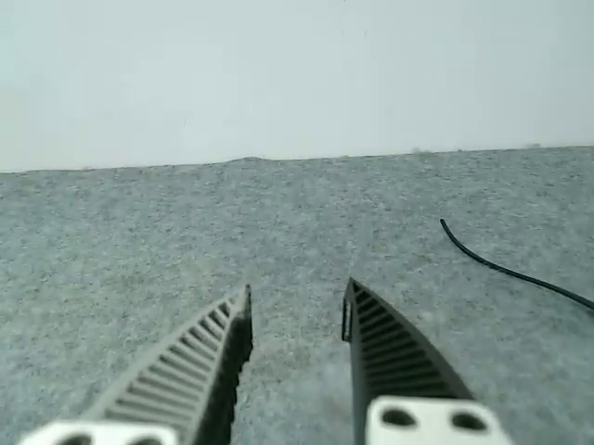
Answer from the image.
Question: Is pixel (x=429, y=394) nearer the camera than pixel (x=290, y=260) is?
Answer: Yes.

Question: Given pixel (x=471, y=340) and pixel (x=446, y=108), return the one farther from the camera.
Answer: That's pixel (x=446, y=108).

Question: What's the depth of pixel (x=488, y=116) in this frame? Measure in cm.
Answer: 41.8 cm, roughly.

Question: please estimate depth for pixel (x=524, y=224)
Measure in cm.
Answer: Close to 33.4 cm.

Question: For this image, determine the depth of pixel (x=179, y=260). Measure in cm.
Answer: Roughly 34.0 cm.

